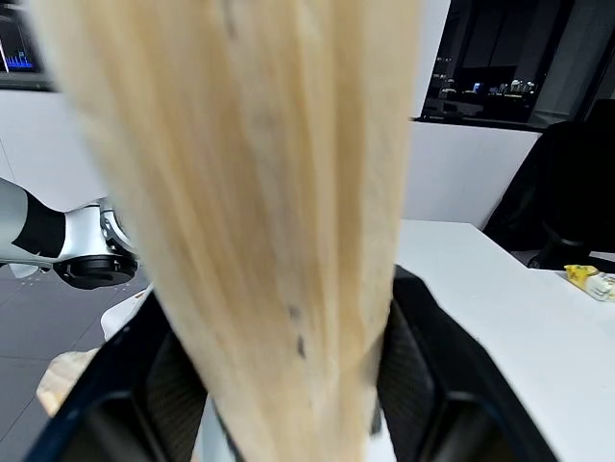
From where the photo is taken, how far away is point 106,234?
324mm

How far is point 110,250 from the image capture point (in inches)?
13.00

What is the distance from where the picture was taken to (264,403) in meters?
0.070

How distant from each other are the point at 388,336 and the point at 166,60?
0.218 feet

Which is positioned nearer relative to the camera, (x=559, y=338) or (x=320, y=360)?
(x=320, y=360)

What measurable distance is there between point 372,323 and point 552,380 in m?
0.489

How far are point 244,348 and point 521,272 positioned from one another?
75.3 centimetres

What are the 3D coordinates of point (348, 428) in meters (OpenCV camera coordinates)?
(0.013, 0.047, 0.076)

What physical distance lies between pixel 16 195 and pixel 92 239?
0.246ft

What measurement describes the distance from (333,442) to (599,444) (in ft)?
1.444

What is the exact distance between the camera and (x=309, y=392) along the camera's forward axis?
0.222 feet

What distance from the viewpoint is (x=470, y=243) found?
28.91 inches

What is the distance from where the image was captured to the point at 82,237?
1.049ft

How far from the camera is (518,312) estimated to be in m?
0.514

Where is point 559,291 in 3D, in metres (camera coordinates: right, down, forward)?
(0.518, 0.087, 0.579)

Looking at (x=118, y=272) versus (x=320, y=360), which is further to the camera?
(x=118, y=272)

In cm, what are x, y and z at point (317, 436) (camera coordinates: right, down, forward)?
(0.5, 4.8, 7.5)

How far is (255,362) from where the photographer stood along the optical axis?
6.3 cm

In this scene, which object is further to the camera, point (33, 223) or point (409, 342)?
point (33, 223)

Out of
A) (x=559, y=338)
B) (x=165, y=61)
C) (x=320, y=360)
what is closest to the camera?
(x=165, y=61)

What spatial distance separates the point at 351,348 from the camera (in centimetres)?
6.5

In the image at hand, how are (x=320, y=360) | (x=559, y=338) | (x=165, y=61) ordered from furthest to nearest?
1. (x=559, y=338)
2. (x=320, y=360)
3. (x=165, y=61)

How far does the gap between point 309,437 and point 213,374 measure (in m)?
0.031
